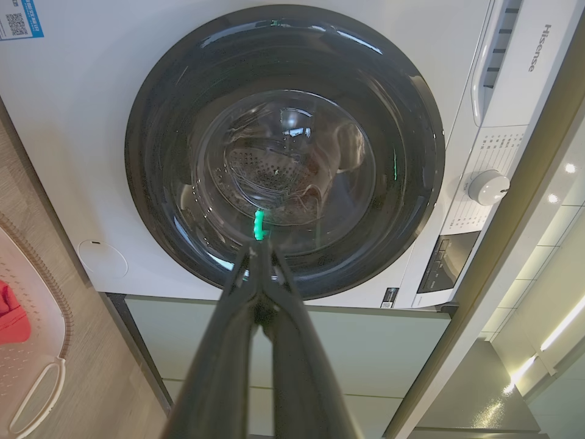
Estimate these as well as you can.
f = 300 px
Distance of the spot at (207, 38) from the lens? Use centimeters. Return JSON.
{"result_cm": 34.4}
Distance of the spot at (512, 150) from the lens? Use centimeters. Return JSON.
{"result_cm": 43.7}
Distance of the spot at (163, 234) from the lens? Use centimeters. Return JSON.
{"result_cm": 50.4}
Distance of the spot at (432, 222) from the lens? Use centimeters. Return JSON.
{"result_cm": 51.3}
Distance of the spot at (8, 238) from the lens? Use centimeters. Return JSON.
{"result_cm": 34.2}
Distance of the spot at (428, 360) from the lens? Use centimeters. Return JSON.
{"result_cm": 80.3}
